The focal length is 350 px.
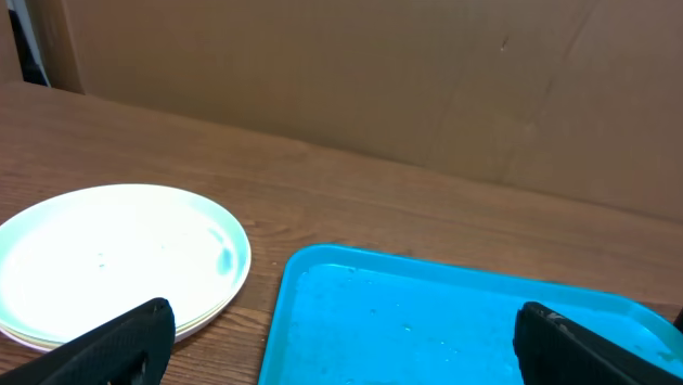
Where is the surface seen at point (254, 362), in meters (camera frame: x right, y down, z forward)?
(-0.063, 0.122, 0.252)

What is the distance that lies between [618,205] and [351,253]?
60.0cm

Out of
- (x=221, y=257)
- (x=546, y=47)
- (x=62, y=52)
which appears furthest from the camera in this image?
(x=62, y=52)

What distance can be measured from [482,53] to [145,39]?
523 millimetres

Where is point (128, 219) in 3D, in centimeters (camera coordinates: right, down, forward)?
(-20.0, 2.6, 33.1)

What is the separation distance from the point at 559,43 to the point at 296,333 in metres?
0.54

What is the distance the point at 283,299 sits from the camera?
29.2cm

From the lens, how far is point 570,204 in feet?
2.09

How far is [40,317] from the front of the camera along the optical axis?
9.55 inches

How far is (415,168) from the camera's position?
0.62m

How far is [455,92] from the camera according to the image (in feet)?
1.83

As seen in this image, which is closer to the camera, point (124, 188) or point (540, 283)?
point (124, 188)

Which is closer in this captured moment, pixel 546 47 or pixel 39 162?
pixel 39 162

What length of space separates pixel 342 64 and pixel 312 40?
56 mm

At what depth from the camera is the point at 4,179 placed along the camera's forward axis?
0.37m

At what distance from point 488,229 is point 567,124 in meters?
0.25

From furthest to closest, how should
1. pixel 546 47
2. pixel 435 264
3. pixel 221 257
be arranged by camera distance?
pixel 546 47 > pixel 435 264 > pixel 221 257

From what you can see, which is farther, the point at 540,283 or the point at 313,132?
the point at 313,132

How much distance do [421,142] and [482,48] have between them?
0.566ft

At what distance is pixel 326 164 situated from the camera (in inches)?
22.04

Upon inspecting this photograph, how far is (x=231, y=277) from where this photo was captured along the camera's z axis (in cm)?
30.3

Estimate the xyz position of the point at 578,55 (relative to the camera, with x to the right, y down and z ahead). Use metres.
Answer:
(0.355, -0.204, 0.517)

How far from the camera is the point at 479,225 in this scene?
1.630ft
